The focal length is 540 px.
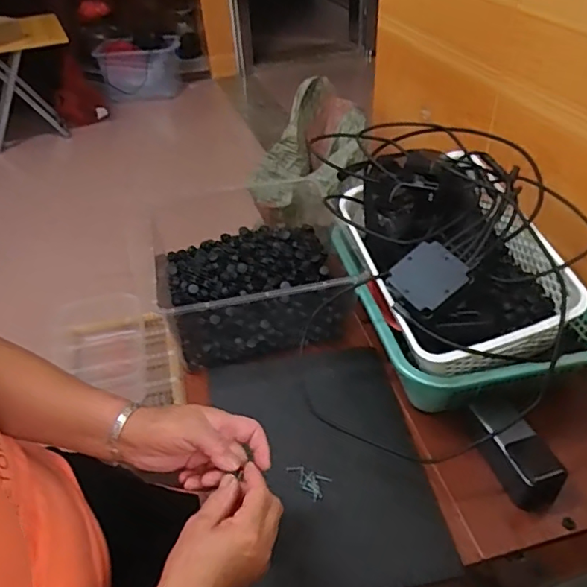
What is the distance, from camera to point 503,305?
68.5cm

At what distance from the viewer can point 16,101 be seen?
8.188 feet

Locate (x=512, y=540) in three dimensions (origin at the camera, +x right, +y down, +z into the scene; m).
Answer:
(0.245, 0.275, 0.605)

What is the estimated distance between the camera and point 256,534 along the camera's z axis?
438 mm

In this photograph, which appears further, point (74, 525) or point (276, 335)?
point (276, 335)

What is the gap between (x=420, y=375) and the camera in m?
0.660

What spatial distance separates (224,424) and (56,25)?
2.554 meters

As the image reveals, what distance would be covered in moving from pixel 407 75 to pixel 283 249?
1.609ft

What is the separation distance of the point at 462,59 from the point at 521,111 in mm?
152

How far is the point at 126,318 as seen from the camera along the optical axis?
1.230 m

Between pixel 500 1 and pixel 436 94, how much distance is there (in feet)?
0.740

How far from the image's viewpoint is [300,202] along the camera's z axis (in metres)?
1.057

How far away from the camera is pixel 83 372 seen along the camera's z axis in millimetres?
1093

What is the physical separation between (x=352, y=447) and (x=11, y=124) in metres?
2.546

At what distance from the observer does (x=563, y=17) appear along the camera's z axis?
2.284 feet

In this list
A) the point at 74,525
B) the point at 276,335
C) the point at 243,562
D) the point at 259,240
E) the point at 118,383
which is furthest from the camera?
the point at 118,383

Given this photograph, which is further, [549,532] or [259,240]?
[259,240]

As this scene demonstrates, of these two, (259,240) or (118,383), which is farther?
(118,383)

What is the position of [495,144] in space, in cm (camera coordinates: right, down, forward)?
(27.9, -20.6, 74.8)

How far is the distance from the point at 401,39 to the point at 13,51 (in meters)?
1.933

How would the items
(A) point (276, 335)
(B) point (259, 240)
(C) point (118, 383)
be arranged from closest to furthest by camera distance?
(A) point (276, 335) → (B) point (259, 240) → (C) point (118, 383)

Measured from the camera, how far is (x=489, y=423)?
2.168 ft

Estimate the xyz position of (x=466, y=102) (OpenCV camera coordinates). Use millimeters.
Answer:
(302, -333, 946)
